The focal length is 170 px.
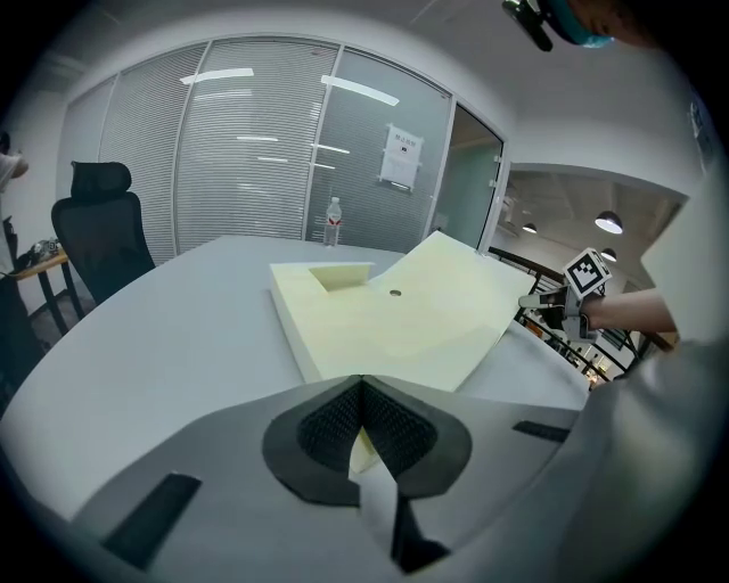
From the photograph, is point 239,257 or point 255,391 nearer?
point 255,391

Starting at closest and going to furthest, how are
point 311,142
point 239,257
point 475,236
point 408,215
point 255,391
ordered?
1. point 255,391
2. point 239,257
3. point 311,142
4. point 408,215
5. point 475,236

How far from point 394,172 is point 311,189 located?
27.09 inches

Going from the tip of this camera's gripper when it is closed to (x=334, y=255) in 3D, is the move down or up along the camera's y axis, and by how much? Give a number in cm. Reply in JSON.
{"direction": "up", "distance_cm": 21.0}

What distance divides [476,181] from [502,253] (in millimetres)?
939

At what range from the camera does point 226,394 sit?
0.123m

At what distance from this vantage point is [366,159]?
1128 mm

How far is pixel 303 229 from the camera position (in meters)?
1.246

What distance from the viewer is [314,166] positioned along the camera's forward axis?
1.055 meters

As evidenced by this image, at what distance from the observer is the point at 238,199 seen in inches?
39.20

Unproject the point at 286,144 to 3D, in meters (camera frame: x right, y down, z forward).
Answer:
(-0.537, -1.062, 0.920)

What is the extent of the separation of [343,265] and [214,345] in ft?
0.896

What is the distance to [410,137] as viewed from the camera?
1.106 m

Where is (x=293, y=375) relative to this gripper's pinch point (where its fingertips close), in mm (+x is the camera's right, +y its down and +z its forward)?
(-82, 33, 55)

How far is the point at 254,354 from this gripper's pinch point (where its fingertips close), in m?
0.151

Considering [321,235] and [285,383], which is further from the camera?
[321,235]

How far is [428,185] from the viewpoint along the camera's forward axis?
134.2 cm

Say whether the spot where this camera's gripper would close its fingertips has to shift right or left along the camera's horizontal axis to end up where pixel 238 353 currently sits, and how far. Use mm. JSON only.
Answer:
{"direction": "left", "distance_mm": 154}

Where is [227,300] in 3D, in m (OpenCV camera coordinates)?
(-0.240, 0.010, 0.258)

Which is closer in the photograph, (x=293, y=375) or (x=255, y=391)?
(x=255, y=391)

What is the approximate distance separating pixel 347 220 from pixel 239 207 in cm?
83.7

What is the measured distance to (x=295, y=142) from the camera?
93.4 cm

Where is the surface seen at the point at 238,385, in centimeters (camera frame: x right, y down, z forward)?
(-12.3, 9.1, 13.7)

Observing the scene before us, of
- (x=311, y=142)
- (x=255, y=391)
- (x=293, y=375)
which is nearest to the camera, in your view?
(x=255, y=391)

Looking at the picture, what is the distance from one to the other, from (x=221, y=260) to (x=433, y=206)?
165.7 centimetres

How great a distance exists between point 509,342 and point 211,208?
174.6cm

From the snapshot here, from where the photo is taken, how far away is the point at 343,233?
1.363 m
